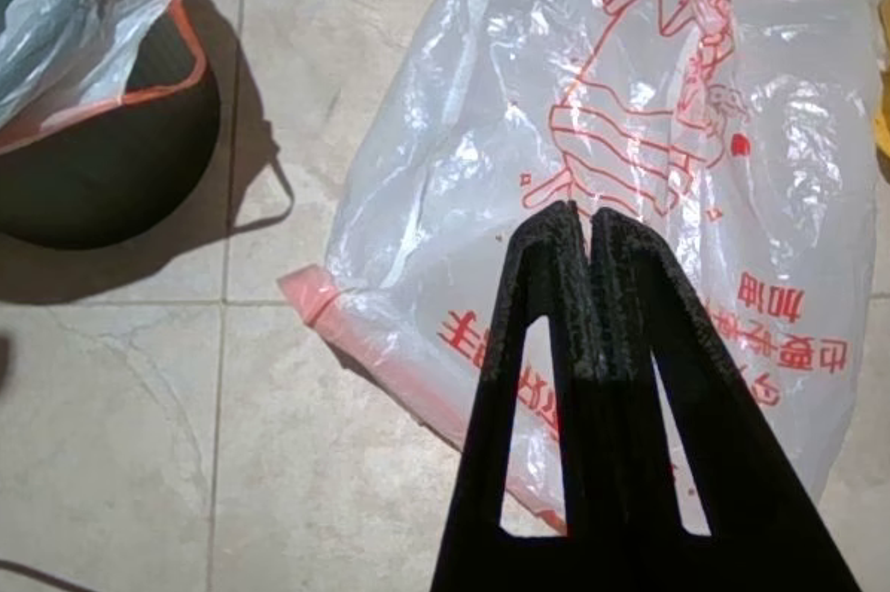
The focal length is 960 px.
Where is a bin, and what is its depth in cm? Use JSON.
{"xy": [78, 170], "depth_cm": 55.5}
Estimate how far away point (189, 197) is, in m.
0.697
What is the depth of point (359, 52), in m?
0.710
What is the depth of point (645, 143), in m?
0.621
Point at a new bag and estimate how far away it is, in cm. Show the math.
Location: (599, 82)
Edges: (420, 27), (870, 274)
Size in pixels = sqrt((870 - 420)^2 + (274 - 27)^2) = 513 px
Physical size: about 32.7 cm
Distance from the camera = focal length * physical size / size in pixels = 960 * 32.7 / 513 = 61.2 cm
